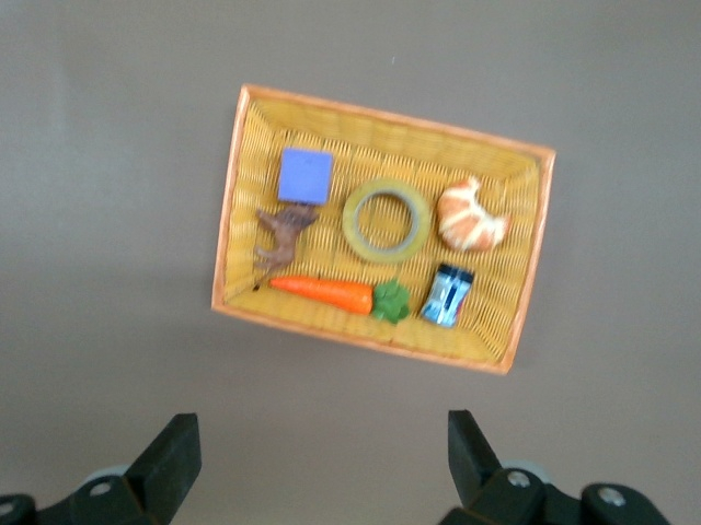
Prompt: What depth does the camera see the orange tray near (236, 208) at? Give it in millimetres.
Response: Roughly 530 millimetres

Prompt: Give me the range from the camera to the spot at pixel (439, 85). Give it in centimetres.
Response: Roughly 57 centimetres

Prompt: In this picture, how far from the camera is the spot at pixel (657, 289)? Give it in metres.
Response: Roughly 0.59 metres

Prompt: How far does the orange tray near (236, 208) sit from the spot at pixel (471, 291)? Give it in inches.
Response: Roughly 13 inches

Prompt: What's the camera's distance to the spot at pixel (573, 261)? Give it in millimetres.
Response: Roughly 588 millimetres

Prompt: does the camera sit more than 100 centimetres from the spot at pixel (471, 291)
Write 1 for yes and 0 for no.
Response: 0

